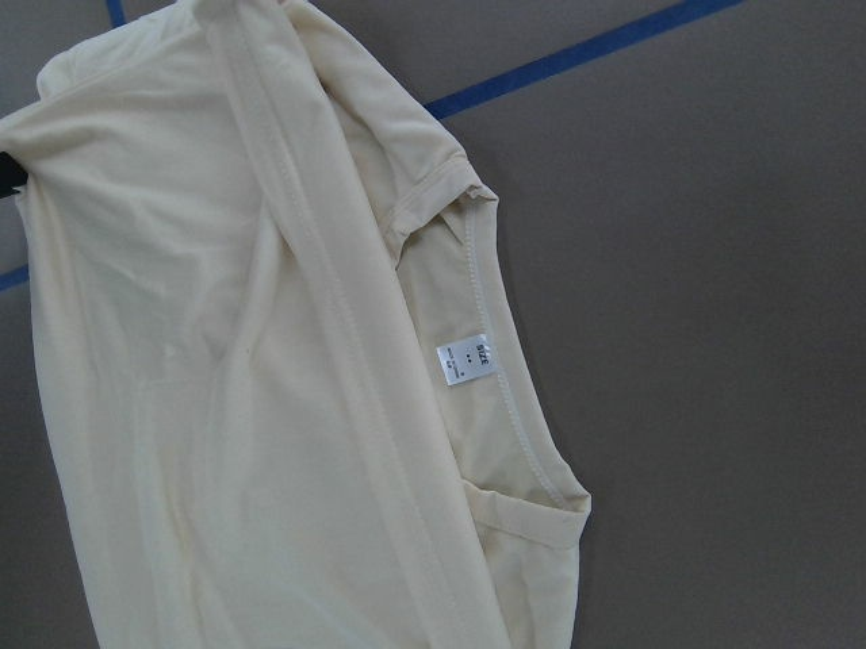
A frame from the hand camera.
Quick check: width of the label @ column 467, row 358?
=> 2.0 cm
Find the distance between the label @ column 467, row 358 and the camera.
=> 31.2 cm
